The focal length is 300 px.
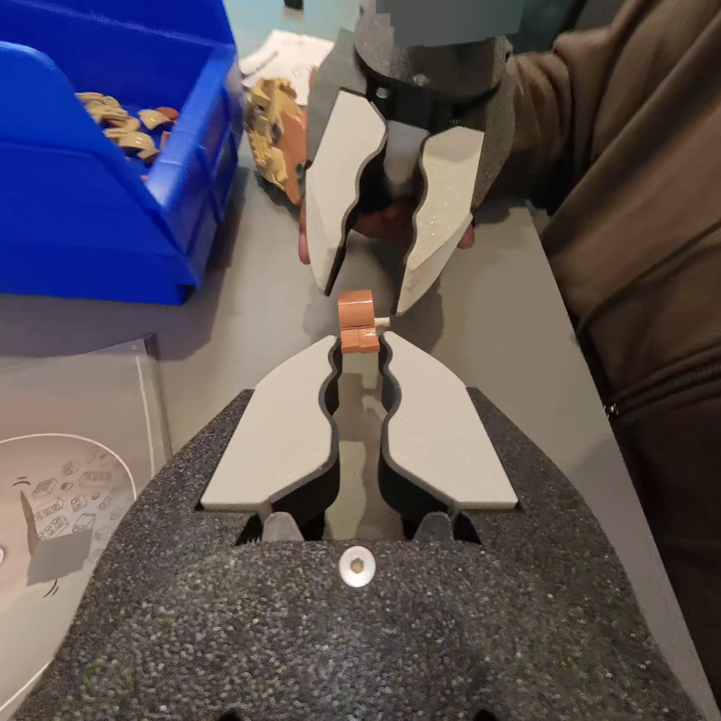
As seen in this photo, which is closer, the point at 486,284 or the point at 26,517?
the point at 26,517

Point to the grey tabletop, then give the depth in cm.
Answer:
[242,304], 21.2 cm

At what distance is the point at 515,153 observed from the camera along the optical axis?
29.2cm

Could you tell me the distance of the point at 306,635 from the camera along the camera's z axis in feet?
0.139

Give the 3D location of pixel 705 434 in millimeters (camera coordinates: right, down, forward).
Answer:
(187, 40, 164)

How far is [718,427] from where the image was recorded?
15.8 centimetres

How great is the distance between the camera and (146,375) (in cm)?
17.3

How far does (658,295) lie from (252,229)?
29.1 cm

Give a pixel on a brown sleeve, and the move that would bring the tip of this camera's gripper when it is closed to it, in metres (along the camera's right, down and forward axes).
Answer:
(624, 195), offset (0.206, -0.119, 0.091)

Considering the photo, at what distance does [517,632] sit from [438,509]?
0.077 ft

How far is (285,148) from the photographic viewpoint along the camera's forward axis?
0.249 m

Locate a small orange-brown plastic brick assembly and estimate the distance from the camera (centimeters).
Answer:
(357, 323), 13.4 centimeters

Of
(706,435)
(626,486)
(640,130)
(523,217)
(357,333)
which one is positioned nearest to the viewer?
(357,333)

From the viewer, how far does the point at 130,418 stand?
16.1 cm

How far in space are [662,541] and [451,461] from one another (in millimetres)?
214

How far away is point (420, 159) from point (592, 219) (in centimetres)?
21.0

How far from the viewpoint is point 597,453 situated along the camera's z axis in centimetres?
20.3

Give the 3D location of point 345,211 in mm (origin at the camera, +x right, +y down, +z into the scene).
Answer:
(-7, -66, 134)

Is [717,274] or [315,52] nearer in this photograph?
[717,274]

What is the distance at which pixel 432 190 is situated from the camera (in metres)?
0.137
